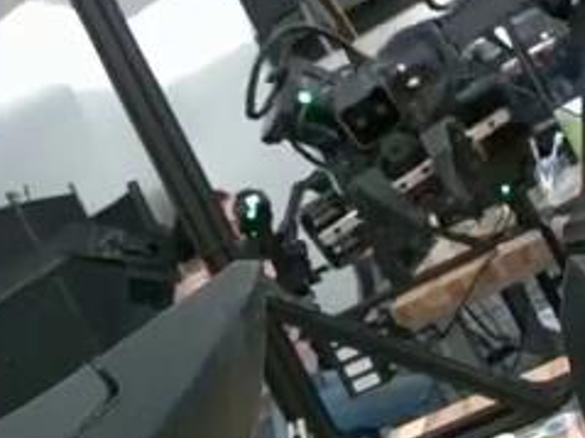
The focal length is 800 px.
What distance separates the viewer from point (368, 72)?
0.588 m

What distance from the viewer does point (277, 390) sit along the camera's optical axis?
0.828m

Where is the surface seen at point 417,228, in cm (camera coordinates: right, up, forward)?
(8.7, -0.6, 55.0)

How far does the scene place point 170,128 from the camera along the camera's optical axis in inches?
32.45

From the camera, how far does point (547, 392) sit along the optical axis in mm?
754

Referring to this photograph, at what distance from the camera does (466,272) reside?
178.8 cm

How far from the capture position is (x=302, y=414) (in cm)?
82.4

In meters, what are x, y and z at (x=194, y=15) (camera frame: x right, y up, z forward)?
(-0.427, 0.905, 3.542)

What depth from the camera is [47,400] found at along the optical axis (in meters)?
0.071

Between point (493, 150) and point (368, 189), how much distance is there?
0.330 ft

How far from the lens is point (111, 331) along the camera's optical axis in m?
3.520

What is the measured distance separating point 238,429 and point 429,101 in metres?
0.534

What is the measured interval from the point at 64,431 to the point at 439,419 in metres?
0.896

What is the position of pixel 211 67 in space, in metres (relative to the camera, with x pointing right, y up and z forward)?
(-0.346, 0.668, 3.503)

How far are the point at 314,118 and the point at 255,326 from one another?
545 millimetres

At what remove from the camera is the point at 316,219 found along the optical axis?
603 millimetres
